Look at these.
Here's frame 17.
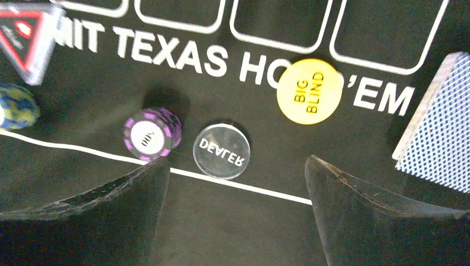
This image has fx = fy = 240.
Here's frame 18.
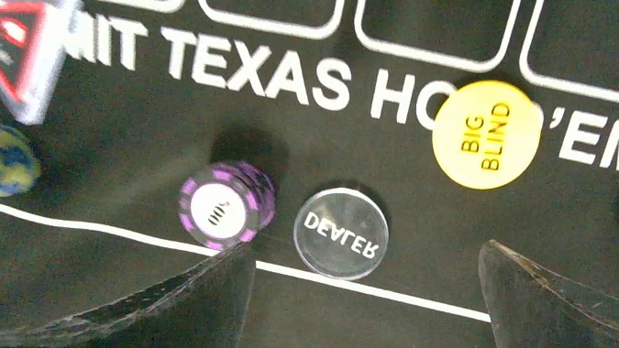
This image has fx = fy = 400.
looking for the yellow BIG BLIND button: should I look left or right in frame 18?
right

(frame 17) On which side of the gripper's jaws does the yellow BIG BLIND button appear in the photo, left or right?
right

